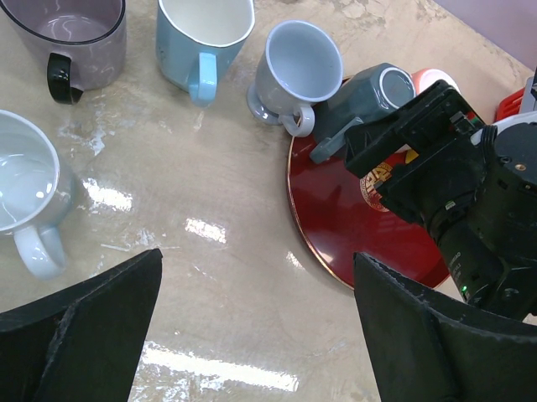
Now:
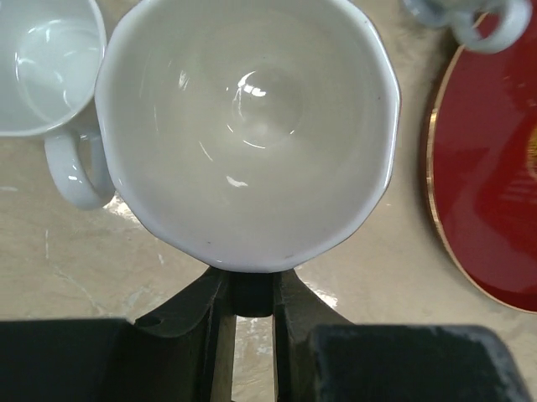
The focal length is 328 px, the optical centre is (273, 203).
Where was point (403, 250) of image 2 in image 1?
[296, 276]
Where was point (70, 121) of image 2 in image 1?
[34, 217]
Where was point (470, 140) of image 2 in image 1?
[321, 190]
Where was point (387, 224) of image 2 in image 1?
[279, 259]
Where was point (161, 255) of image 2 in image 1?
hidden
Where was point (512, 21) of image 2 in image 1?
[306, 120]
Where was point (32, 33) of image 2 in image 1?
out of view
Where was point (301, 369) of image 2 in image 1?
on the gripper
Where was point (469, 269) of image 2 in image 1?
[347, 280]
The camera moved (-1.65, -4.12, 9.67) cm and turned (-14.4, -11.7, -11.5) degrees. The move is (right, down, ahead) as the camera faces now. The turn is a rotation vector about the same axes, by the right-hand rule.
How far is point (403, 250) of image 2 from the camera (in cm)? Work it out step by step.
Same point in image 1: (296, 276)
Lens distortion: small
Corrected for the turn = (296, 276) rotated by (14.4, 11.7, 11.5) degrees = (357, 204)
Parallax in x = 357 - 403 = -46 px
Pixels from centre = 357 - 273 = 84 px
Depth = (focal length * move right - pixels from centre * move ahead) / parallax = (328 * (-1.65) - 84 * 9.67) / (-46) = (-541.2 - 812.28) / (-46) = -1353.48 / (-46) = 29.4 cm
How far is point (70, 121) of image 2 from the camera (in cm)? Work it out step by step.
Same point in image 1: (34, 217)
Lens distortion: small
Corrected for the turn = (34, 217) rotated by (14.4, 11.7, 11.5) degrees = (127, 99)
Parallax in x = 127 - 70 = 57 px
Pixels from centre = 127 - 273 = -146 px
Depth = (focal length * move right - pixels from centre * move ahead) / parallax = (328 * (-1.65) - (-146) * 9.67) / 57 = (-541.2 - (-1411.82)) / 57 = 870.62 / 57 = 15.3 cm
